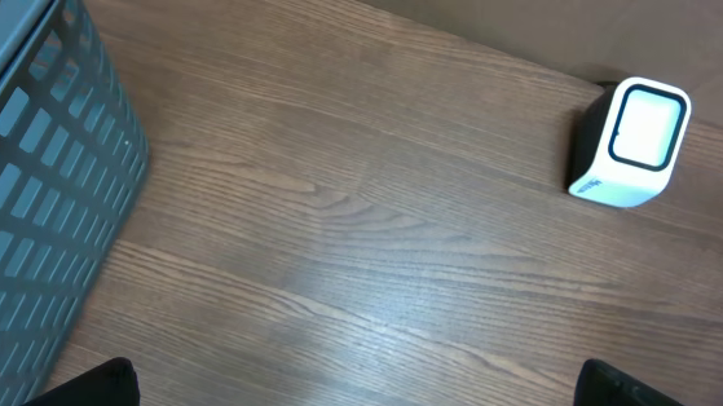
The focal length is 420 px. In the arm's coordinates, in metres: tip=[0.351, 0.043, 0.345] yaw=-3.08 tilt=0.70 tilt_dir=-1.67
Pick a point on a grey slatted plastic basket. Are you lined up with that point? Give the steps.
Grey slatted plastic basket: at (42, 149)
Going straight down, the gripper lands at: (301, 345)
Gap right in the picture ≈ -0.166 m
Gap up in the picture ≈ 0.118 m
Picture right, in the arm's axes = (cos(yaw), sin(yaw)) = (cos(-3.08), sin(-3.08)) = (-0.998, -0.062)
Picture up, in the arm's axes = (-sin(yaw), cos(yaw)) = (0.062, -0.998)
Move = gap right × picture right + gap up × picture up = -0.166 × (-0.998, -0.062) + 0.118 × (0.062, -0.998) = (0.173, -0.107) m
New position = tip + move = (0.351, 0.043) + (0.173, -0.107) = (0.524, -0.064) m
Length of the move = √(0.173² + (-0.107)²) = 0.203 m
Lined up (within 0.02 m)? 0.203 ≥ 0.02, so no
